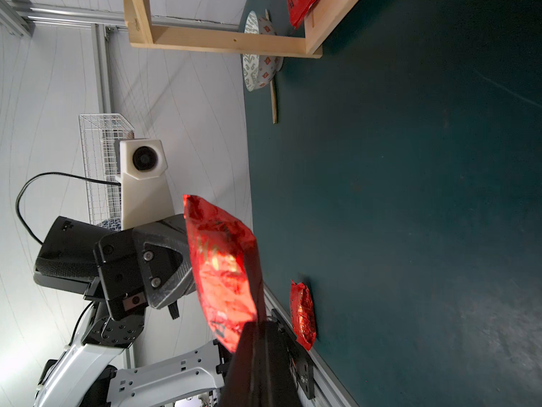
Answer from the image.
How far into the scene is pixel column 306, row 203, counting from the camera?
380 mm
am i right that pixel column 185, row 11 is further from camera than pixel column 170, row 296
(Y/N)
Y
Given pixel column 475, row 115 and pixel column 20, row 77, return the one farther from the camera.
pixel column 20, row 77
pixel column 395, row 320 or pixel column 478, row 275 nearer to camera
pixel column 478, row 275
